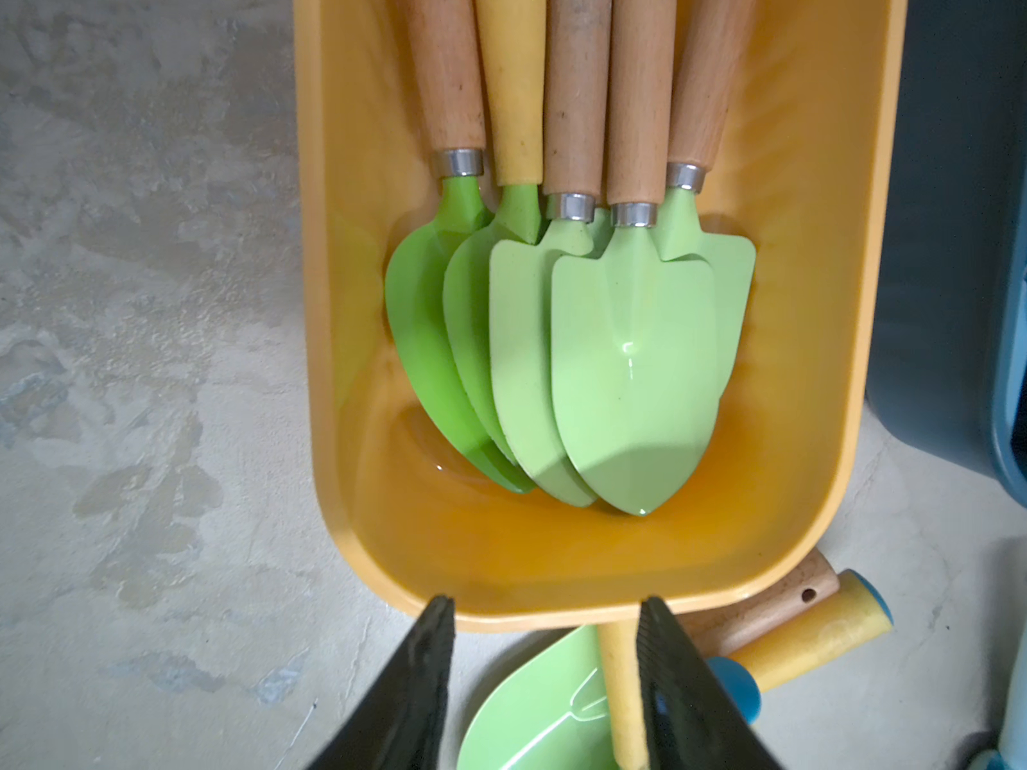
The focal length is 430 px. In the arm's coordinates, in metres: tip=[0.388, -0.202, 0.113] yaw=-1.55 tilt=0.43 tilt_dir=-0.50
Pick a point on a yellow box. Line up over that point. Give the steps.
Yellow box: at (535, 563)
Going straight down, the gripper lands at: (518, 497)
Offset right in the picture ≈ 0.003 m
Offset up in the picture ≈ -0.015 m
Picture right, in the arm's axes = (cos(yaw), sin(yaw)) = (cos(-1.55), sin(-1.55)) = (0.021, -1.000)
Picture up, in the arm's axes = (-sin(yaw), cos(yaw)) = (1.000, 0.021)
Move = offset right * picture right + offset up * picture up = 0.003 * (0.021, -1.000) + (-0.015) * (1.000, 0.021) = (-0.015, -0.003) m
Target = tip + move = (0.388, -0.202) + (-0.015, -0.003) = (0.373, -0.205) m
Length of the move = sqrt((-0.015)^2 + (-0.003)^2) = 0.015 m
Lined up before moving (within 0.02 m)? 0.015 < 0.02, so yes
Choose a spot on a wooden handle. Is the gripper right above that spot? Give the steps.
Wooden handle: at (642, 30)
Going straight down, the gripper lands at: (518, 497)
Offset right in the picture ≈ 0.039 m
Offset up in the picture ≈ 0.150 m
Picture right, in the arm's axes = (cos(yaw), sin(yaw)) = (cos(-1.55), sin(-1.55)) = (0.021, -1.000)
Picture up, in the arm's axes = (-sin(yaw), cos(yaw)) = (1.000, 0.021)
Move = offset right * picture right + offset up * picture up = 0.039 * (0.021, -1.000) + 0.150 * (1.000, 0.021) = (0.151, -0.036) m
Target = tip + move = (0.388, -0.202) + (0.151, -0.036) = (0.539, -0.238) m
Length of the move = sqrt(0.151^2 + (-0.036)^2) = 0.155 m
Lined up (within 0.02 m)? 0.155 >= 0.02, so no
